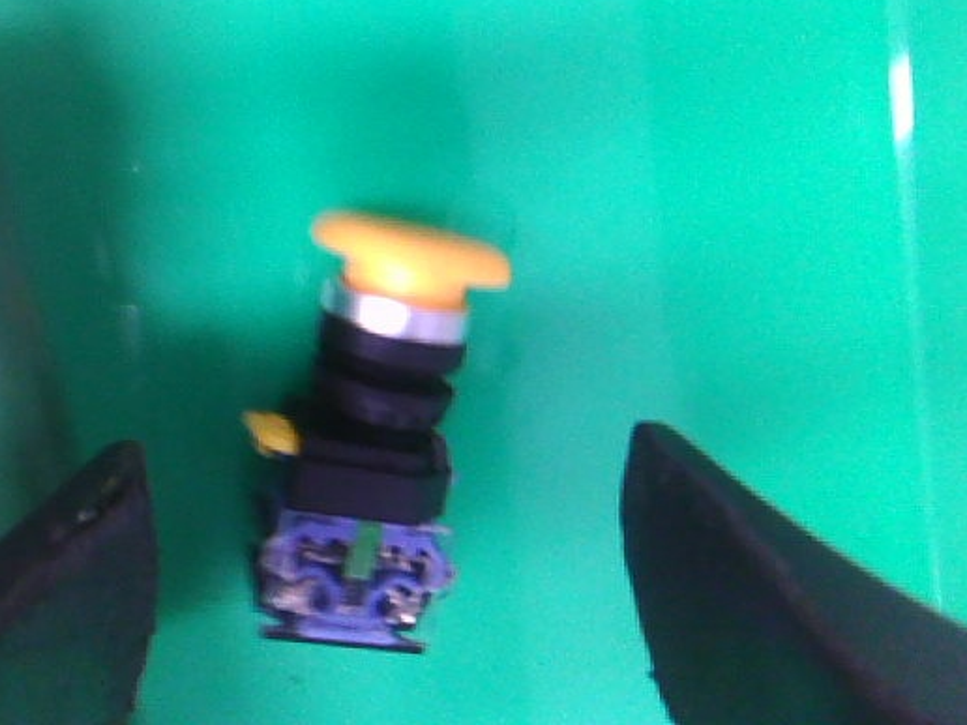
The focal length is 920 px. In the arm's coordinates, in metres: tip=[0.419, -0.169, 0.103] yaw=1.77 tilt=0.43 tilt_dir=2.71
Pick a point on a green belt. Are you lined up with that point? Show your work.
Green belt: at (686, 107)
Where the gripper would land: (322, 422)
Offset right in the image ≈ 0.092 m
Offset up in the image ≈ 0.062 m
Image right, in the arm's axes = (cos(yaw), sin(yaw)) = (cos(1.77), sin(1.77)) = (-0.198, 0.980)
Image up, in the arm's axes = (-sin(yaw), cos(yaw)) = (-0.980, -0.198)
Move = offset right · image right + offset up · image up = 0.092 · (-0.198, 0.980) + 0.062 · (-0.980, -0.198) = (-0.079, 0.078) m
Target = tip + move = (0.419, -0.169) + (-0.079, 0.078) = (0.340, -0.091) m
Length of the move = √((-0.079)² + 0.078²) = 0.111 m
Lined up (within 0.02 m)? 0.111 ≥ 0.02, so no
